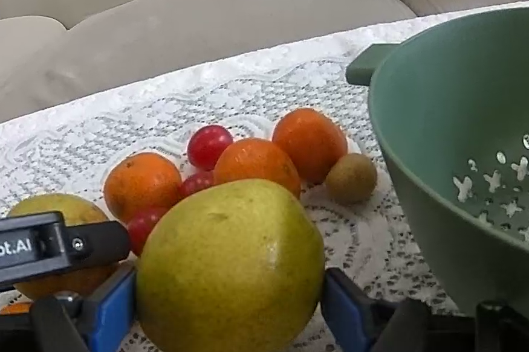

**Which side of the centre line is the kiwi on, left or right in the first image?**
Right

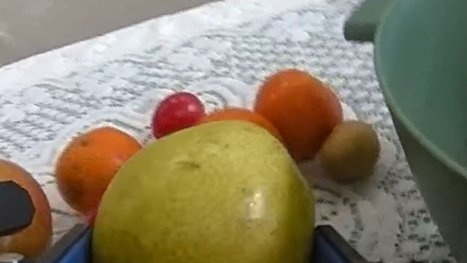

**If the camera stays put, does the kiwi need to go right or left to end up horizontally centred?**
Left

